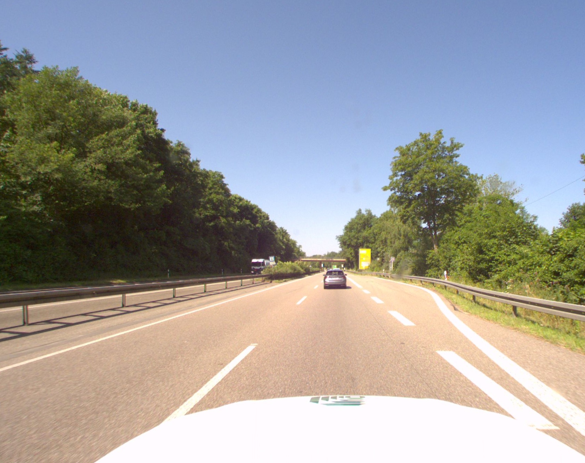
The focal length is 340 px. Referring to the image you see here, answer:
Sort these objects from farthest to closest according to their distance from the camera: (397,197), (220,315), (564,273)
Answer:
(397,197) > (220,315) > (564,273)

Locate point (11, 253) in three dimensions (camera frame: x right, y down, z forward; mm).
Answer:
(-19593, 1712, 26552)

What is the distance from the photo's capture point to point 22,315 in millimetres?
10603

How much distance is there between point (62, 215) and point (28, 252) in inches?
295

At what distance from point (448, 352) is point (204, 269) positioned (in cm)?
5836

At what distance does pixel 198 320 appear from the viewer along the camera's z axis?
1053 cm

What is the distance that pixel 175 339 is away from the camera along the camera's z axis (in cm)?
784

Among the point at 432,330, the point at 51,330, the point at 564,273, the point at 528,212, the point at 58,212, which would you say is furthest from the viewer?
the point at 58,212

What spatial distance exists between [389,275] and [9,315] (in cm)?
4346

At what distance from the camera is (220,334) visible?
8174 mm

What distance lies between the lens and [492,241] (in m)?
14.6

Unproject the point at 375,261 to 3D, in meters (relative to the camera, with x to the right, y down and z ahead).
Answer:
(18.32, 6.41, 71.95)

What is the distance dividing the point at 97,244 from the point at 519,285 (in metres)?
37.8

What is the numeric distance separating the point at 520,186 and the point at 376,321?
60.8 metres

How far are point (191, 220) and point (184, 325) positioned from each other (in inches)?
2046

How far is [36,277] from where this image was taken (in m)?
28.6

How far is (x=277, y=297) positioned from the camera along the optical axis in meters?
18.7

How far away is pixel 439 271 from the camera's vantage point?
2665 centimetres

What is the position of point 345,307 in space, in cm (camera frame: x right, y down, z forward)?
(210, 292, 1282)

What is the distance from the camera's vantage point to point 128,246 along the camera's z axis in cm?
4182

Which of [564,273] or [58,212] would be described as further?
[58,212]

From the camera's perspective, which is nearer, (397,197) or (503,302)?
(503,302)

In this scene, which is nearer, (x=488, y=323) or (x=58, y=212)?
(x=488, y=323)
